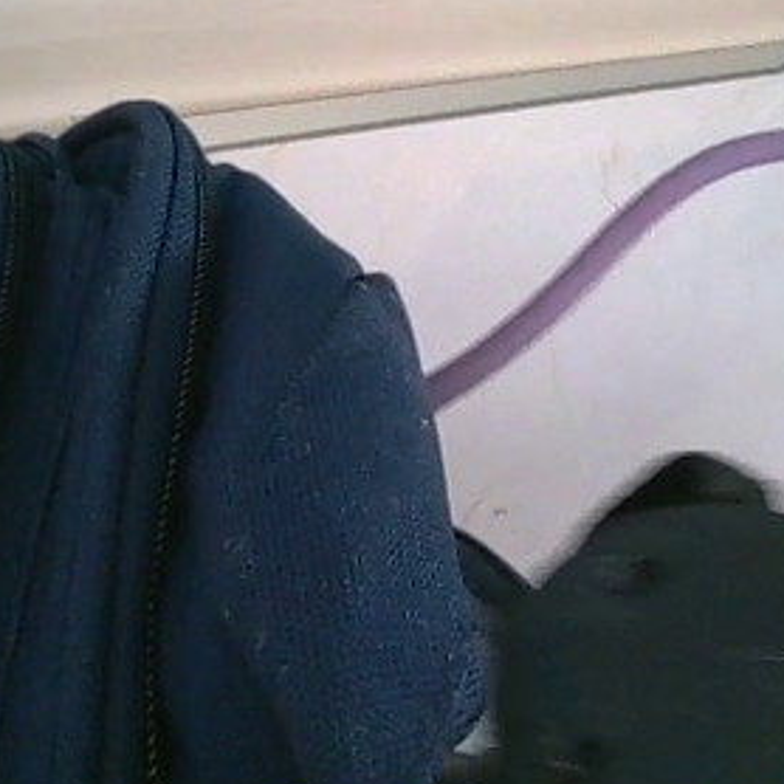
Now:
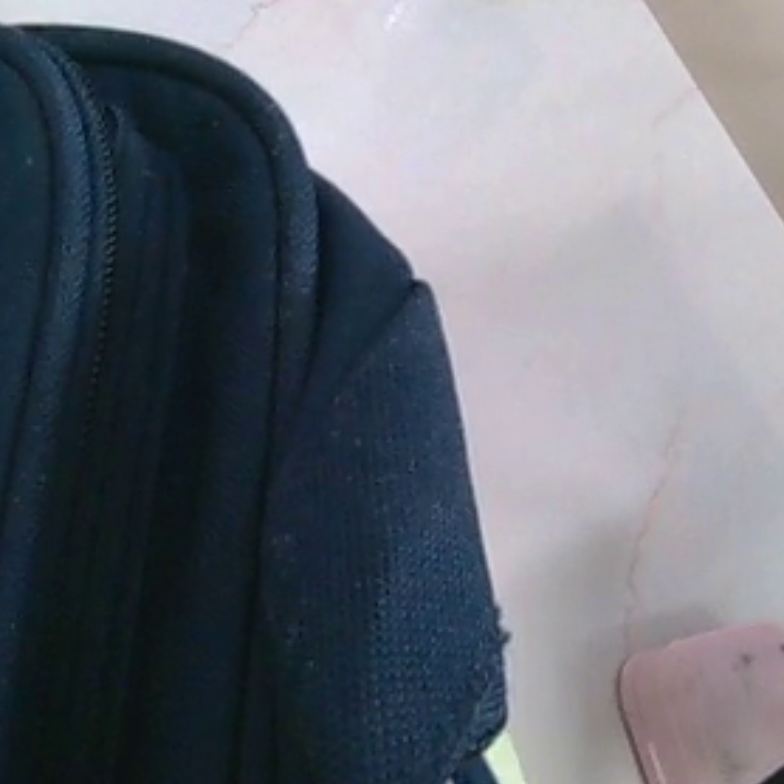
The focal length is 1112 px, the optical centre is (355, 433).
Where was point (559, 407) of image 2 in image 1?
out of view
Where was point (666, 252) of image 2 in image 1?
out of view
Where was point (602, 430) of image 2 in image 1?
out of view
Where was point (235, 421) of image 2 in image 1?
moved
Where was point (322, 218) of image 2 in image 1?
on the gripper
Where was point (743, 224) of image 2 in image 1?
out of view
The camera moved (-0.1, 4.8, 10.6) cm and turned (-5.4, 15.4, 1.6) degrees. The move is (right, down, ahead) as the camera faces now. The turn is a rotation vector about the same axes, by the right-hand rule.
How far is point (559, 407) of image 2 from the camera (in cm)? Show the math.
Match in image 1: out of view, so can't triangulate
Depth by eye ≈ 48.9 cm
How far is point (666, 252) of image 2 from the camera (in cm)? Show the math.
Match in image 1: out of view, so can't triangulate
Depth by eye ≈ 57.9 cm
